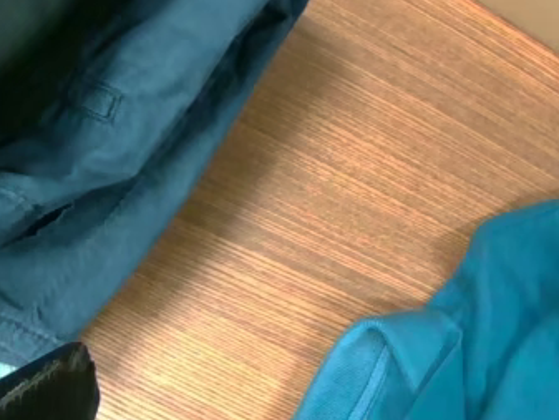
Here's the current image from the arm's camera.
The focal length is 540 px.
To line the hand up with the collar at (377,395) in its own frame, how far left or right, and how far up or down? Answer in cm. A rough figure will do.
right by 1 cm; down by 16 cm
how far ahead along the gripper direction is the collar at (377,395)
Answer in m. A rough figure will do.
0.14 m
